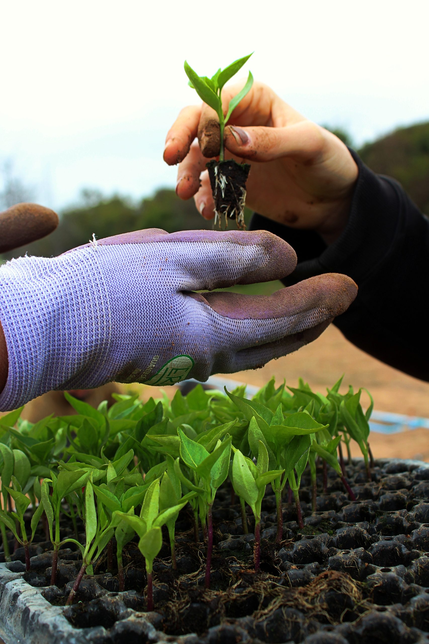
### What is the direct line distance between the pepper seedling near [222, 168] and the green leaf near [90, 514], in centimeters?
roughly 22.8 centimeters

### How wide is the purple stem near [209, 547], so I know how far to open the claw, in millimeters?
roughly 2 millimeters

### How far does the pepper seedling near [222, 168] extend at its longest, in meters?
roughly 0.101 meters

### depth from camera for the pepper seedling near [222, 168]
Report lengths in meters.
roughly 0.387 meters

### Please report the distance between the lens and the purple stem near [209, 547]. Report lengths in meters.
roughly 0.258 meters

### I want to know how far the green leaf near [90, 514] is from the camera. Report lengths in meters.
roughly 0.260 meters

